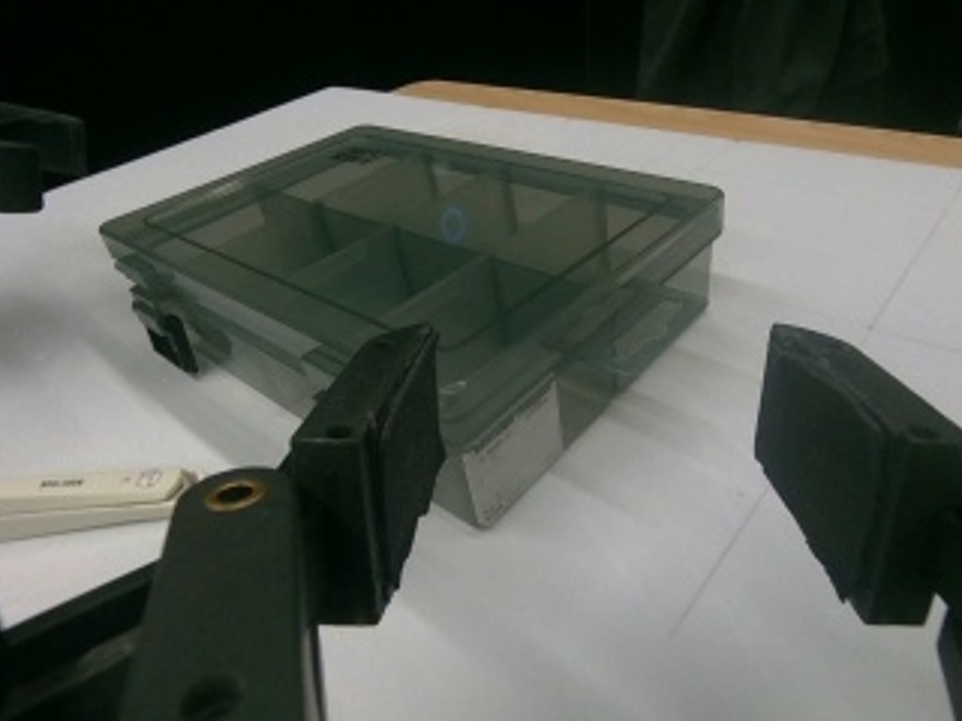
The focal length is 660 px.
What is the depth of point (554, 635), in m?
0.149
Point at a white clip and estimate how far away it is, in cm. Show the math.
Position in the image: (25, 506)
Edge pixels: (67, 476), (73, 530)
Apparent span = sqrt((73 - 67)**2 + (530 - 476)**2) = 54 px
Actual span ~ 1.6 cm
Depth = focal length * actual span / apparent span = 660 * 1.6 / 54 = 19.6 cm
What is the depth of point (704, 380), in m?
0.213
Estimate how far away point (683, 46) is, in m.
1.003
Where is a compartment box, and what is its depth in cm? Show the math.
Position in the image: (392, 229)
Edge pixels: (120, 271), (647, 365)
Apparent span = sqrt((647 - 120)**2 + (365 - 271)**2) = 535 px
Actual span ~ 19.2 cm
Depth = focal length * actual span / apparent span = 660 * 19.2 / 535 = 23.7 cm
